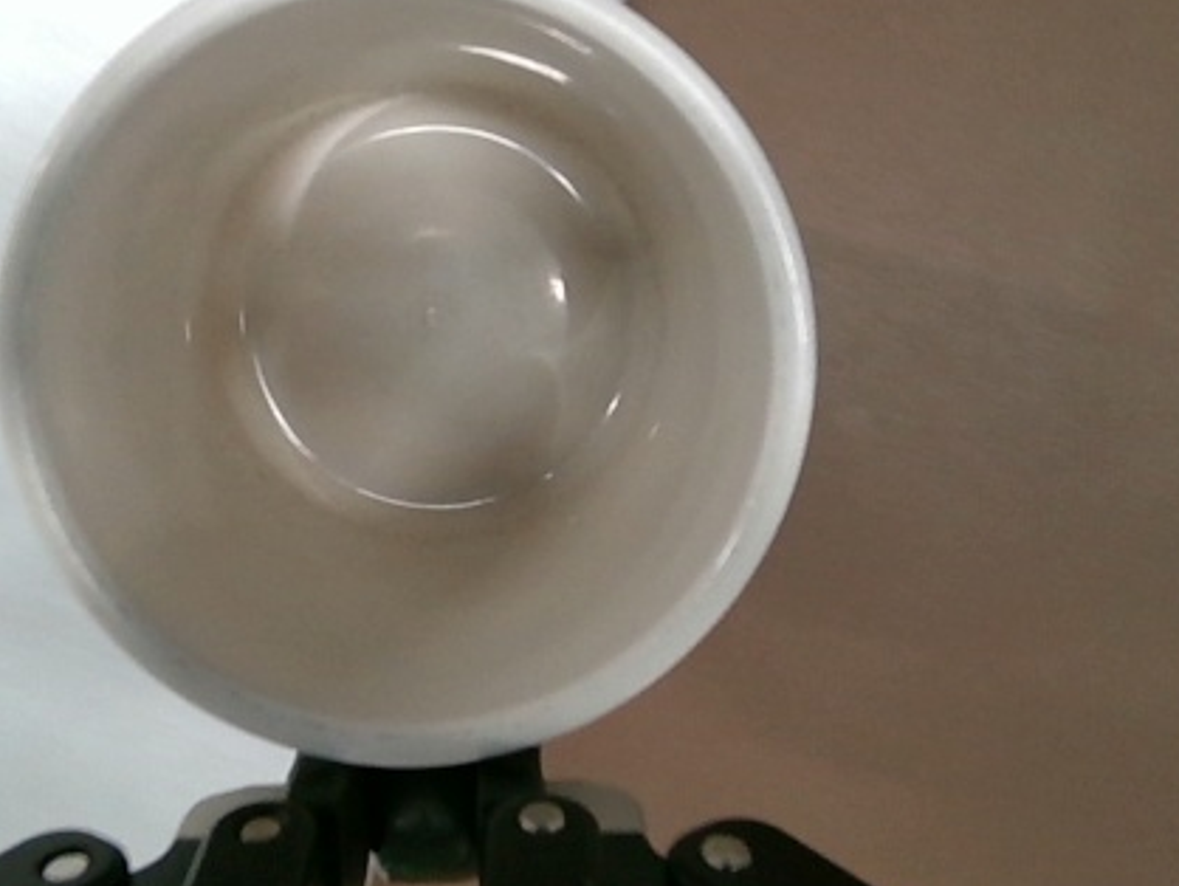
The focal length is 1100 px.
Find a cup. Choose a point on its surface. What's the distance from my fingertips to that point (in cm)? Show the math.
Where the fingertips would meet: at (428, 732), depth ≈ 16.4 cm
Cup: at (410, 300), depth ≈ 19.6 cm
Ahead = object depth − fingertip depth = 19.6 − 16.4 = 3.2 cm
Right of the fingertips ≈ -0.5 cm
Down from the fingertips ≈ -6.6 cm
Distance = √(ahead² + right² + down²) = √(3.2² + (-0.5)² + (-6.6)²) = 7.4 cm
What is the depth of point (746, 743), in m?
0.275
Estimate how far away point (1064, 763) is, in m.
0.267
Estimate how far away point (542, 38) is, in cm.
15.0
